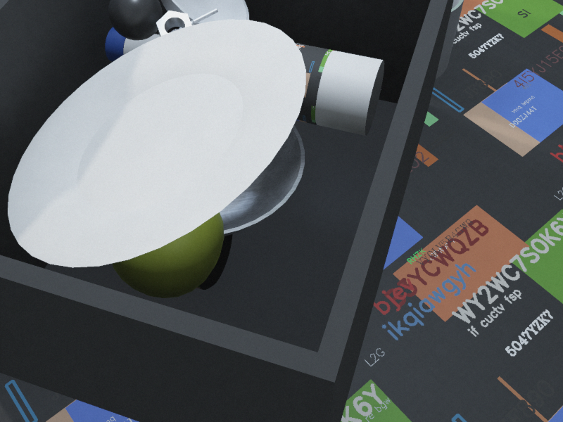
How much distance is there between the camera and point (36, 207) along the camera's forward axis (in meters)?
0.39

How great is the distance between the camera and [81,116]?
1.466 feet

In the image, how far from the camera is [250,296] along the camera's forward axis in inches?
21.10

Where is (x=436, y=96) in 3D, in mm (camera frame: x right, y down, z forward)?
(168, -123, 669)

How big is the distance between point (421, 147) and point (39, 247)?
0.40 meters

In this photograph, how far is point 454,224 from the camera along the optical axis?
576mm

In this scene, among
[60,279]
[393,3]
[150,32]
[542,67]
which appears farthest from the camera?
[542,67]

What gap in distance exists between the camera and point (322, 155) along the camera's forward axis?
62.4cm

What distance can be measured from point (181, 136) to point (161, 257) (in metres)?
0.08

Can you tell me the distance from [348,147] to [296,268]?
0.15m

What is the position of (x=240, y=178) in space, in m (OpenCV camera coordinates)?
(-0.022, -0.018, 0.333)

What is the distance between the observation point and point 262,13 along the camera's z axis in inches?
24.53

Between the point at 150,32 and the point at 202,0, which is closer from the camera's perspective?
the point at 150,32

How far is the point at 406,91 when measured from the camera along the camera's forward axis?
368 mm

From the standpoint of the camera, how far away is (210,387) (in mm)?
339

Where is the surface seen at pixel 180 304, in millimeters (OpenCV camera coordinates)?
(-87, 81, 533)

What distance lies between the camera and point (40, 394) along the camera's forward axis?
19.51 inches

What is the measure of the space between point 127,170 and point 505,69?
47.5 cm

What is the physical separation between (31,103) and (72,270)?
0.16 meters

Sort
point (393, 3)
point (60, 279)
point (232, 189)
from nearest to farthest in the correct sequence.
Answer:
1. point (60, 279)
2. point (232, 189)
3. point (393, 3)

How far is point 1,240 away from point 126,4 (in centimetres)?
20.9

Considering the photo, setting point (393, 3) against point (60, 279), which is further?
point (393, 3)

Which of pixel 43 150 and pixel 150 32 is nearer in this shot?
pixel 43 150
